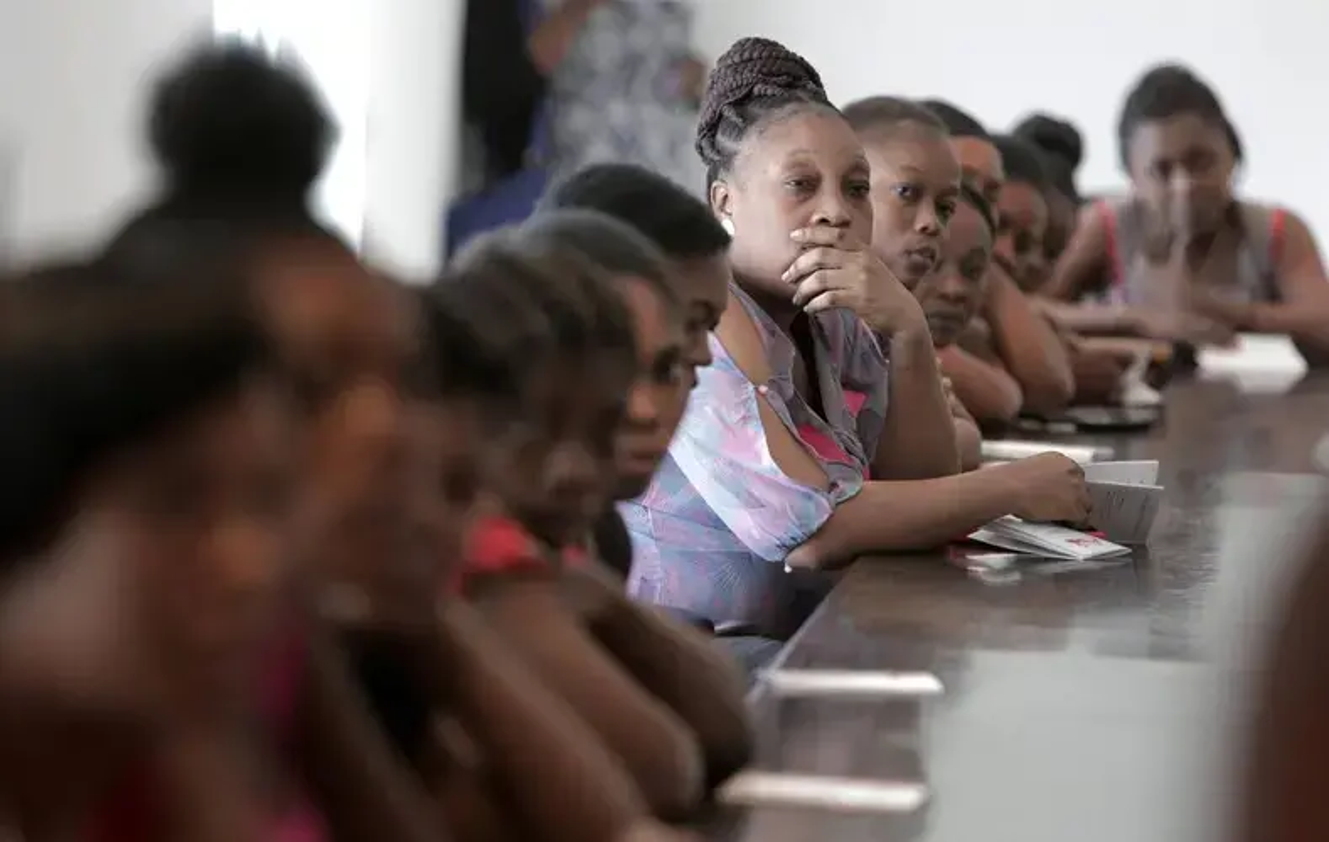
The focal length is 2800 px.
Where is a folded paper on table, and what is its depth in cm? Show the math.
Pixel: (1045, 541)
Opposite edges: (971, 532), (1129, 551)
Size in the image = sqrt((1129 - 971)^2 + (551 - 532)^2) = 159 px
Real size ≈ 21.5 cm
Depth = focal length * real size / size in the image = 2800 * 21.5 / 159 = 378.6 cm
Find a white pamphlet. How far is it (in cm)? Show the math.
Pixel: (822, 792)
Opposite edges: (720, 788), (927, 799)
Size in the image = sqrt((927 - 720)^2 + (799 - 788)^2) = 207 px
Real size ≈ 19.5 cm
Depth = focal length * real size / size in the image = 2800 * 19.5 / 207 = 263.8 cm
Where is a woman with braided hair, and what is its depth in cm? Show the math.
Pixel: (805, 378)
Opposite edges: (785, 49), (805, 615)
Size in the image = sqrt((805 - 785)^2 + (615 - 49)^2) = 566 px
Real size ≈ 75.2 cm
Depth = focal length * real size / size in the image = 2800 * 75.2 / 566 = 372.0 cm
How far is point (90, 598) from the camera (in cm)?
197.1
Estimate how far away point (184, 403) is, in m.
2.007
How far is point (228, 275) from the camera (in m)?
2.040
